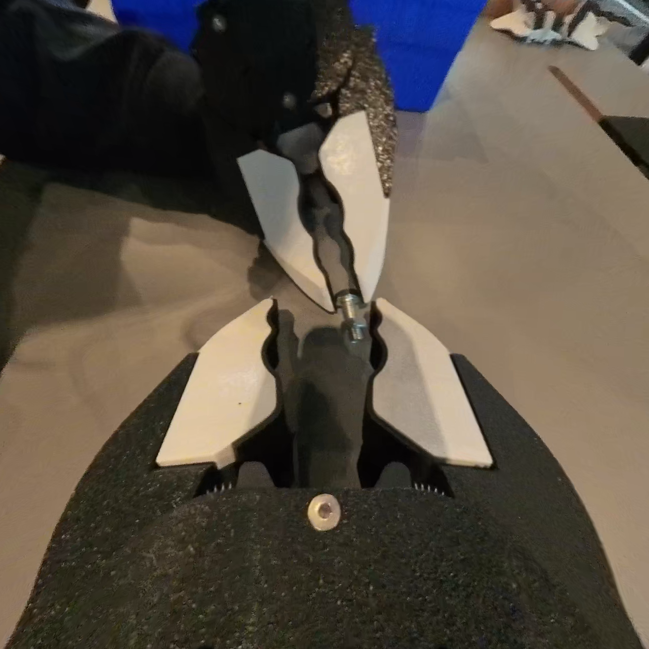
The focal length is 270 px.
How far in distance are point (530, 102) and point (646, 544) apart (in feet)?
1.43

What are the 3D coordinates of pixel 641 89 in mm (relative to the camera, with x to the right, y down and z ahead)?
(449, -333, 385)

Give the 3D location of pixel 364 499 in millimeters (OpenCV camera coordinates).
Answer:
(7, 32, 50)

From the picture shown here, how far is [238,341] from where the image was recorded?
0.317 feet

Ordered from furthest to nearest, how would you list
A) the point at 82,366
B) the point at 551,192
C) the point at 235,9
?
the point at 551,192 → the point at 82,366 → the point at 235,9

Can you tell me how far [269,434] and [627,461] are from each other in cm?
21.2

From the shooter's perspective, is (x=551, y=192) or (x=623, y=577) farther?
(x=551, y=192)

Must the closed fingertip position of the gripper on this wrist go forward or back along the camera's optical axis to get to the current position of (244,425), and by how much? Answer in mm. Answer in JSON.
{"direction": "back", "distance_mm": 75}

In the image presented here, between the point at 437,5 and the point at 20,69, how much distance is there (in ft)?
0.94

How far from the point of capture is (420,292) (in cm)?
19.1

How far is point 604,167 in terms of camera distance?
28.6 cm

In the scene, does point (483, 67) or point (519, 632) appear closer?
point (519, 632)

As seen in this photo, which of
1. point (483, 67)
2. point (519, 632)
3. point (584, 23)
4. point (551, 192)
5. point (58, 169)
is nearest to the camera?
point (519, 632)

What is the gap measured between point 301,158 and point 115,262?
5.29 inches

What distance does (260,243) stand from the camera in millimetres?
194

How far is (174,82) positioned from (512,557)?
260 millimetres

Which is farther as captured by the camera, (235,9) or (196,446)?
(235,9)

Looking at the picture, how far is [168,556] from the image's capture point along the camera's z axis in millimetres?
43

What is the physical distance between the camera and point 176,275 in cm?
17.6

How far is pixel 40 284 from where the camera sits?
16.3 centimetres

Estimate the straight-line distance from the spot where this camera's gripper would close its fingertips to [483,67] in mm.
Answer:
443

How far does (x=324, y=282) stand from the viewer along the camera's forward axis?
0.490 ft

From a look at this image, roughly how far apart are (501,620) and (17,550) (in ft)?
0.58

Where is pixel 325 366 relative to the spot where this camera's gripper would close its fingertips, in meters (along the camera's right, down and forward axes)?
(0.001, 0.036, 0.018)

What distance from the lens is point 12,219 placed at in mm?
180

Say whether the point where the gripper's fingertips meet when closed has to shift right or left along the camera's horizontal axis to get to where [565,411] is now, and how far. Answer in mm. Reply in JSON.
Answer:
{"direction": "right", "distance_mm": 146}

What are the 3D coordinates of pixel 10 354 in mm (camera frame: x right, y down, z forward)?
(-166, 16, 144)
